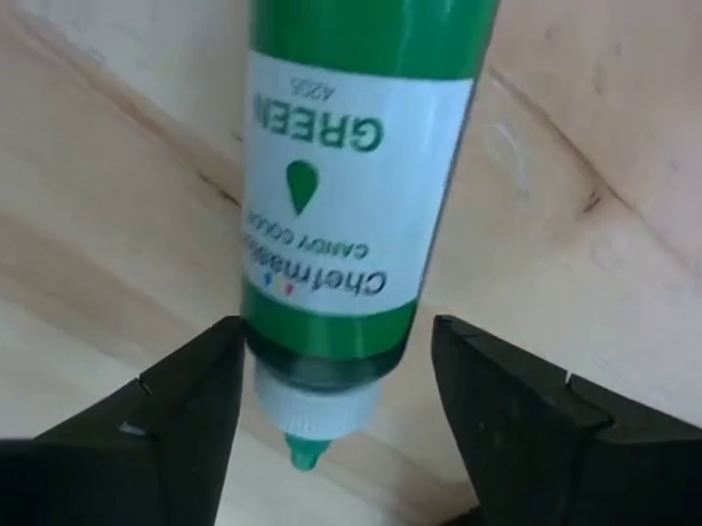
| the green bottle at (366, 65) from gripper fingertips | 6.6 cm |
